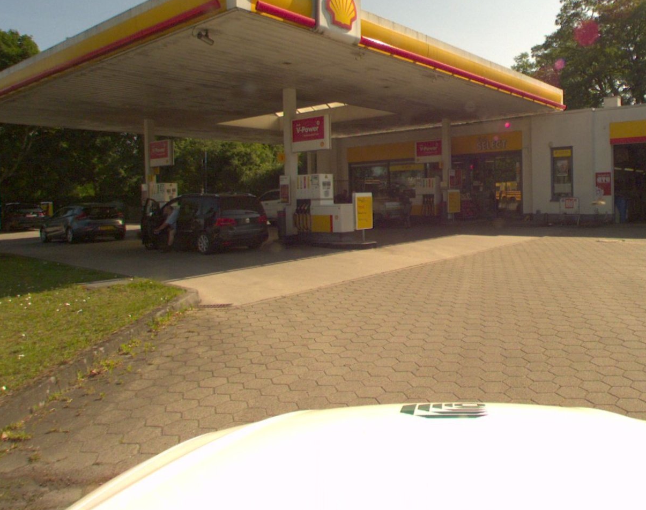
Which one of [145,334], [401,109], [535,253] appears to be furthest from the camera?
[401,109]

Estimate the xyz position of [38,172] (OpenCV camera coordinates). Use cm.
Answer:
(-1878, -581, 4042)

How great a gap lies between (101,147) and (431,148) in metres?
24.8

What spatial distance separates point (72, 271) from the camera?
11.7 metres

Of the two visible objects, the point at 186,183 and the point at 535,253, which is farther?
the point at 186,183

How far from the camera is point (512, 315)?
247 inches

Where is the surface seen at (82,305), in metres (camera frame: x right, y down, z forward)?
(-3.10, 0.63, 8.00)

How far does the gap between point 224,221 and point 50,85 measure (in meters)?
6.88

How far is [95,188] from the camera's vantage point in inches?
1818

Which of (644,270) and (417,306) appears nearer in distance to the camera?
(417,306)

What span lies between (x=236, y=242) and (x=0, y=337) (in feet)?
26.8

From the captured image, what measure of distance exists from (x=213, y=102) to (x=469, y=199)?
11.3 meters

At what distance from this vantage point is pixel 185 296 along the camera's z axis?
8300 millimetres

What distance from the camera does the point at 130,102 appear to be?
748 inches

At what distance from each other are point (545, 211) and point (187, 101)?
558 inches

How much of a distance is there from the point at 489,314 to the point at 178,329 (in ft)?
12.4

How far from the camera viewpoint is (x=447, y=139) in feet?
72.6

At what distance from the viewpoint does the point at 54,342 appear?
6148mm

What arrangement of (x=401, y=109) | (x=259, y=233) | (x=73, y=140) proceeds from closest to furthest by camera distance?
1. (x=259, y=233)
2. (x=401, y=109)
3. (x=73, y=140)

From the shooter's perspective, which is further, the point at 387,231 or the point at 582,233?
the point at 387,231

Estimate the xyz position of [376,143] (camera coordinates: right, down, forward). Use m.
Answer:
(2.93, -5.77, 26.97)

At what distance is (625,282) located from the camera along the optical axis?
7.62 metres

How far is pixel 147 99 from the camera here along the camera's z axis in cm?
1870
